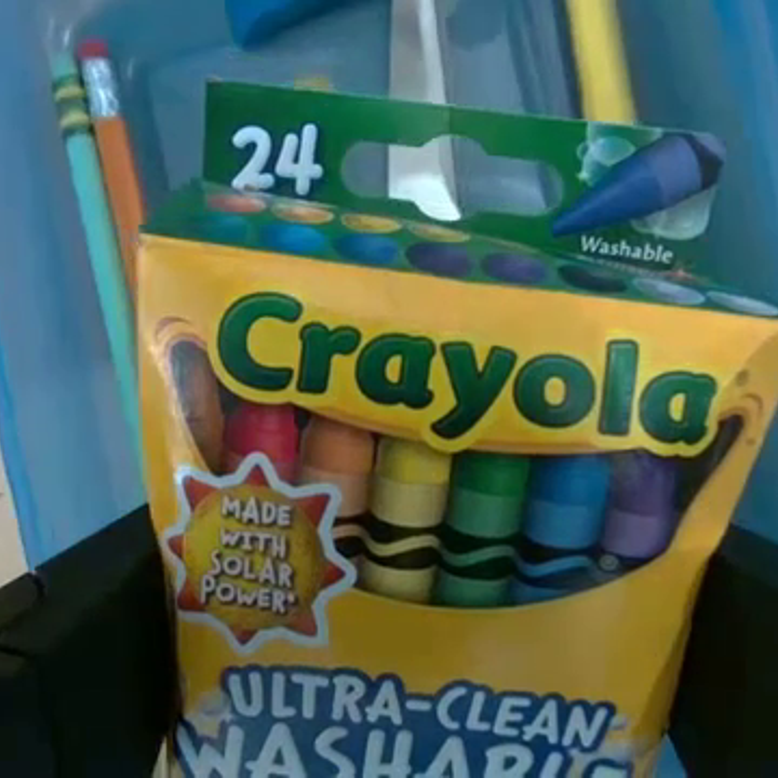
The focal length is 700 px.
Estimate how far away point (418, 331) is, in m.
0.065
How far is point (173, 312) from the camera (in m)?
0.067
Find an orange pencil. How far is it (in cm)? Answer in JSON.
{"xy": [96, 65], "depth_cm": 15.2}
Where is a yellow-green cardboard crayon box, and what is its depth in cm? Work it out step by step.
Location: (493, 338)
Edge pixels: (143, 431), (766, 431)
Apparent span = 766 - 143 = 623 px
Physical span ≈ 6.2 cm
Distance = focal length · physical span / apparent span = 700 · 6.2 / 623 = 7.0 cm
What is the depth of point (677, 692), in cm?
8.5
